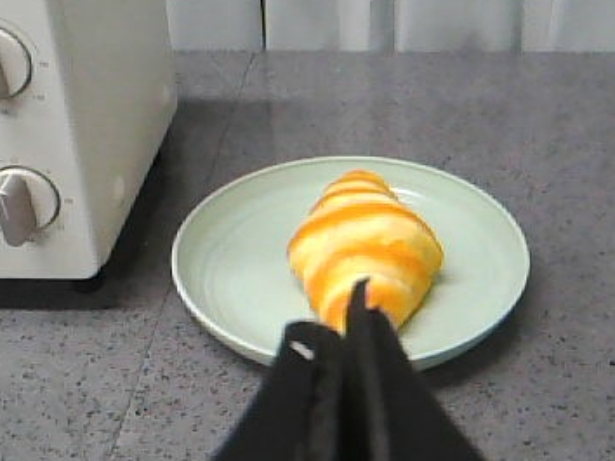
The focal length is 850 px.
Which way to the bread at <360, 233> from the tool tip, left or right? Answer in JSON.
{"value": "right"}
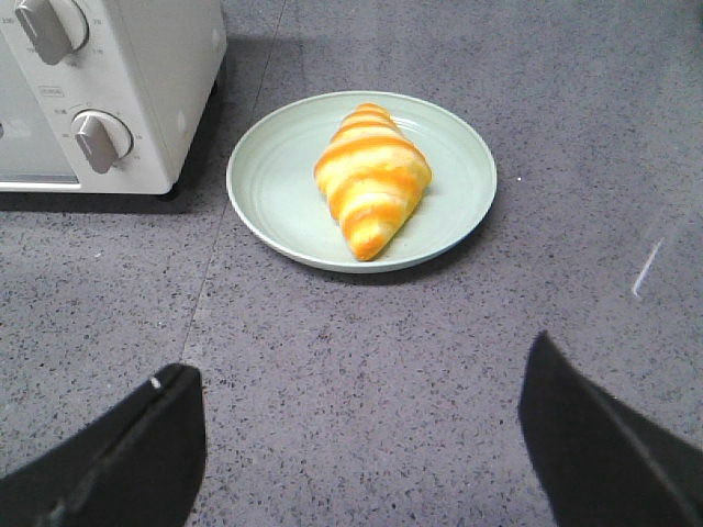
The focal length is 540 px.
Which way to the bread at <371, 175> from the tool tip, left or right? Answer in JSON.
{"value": "right"}
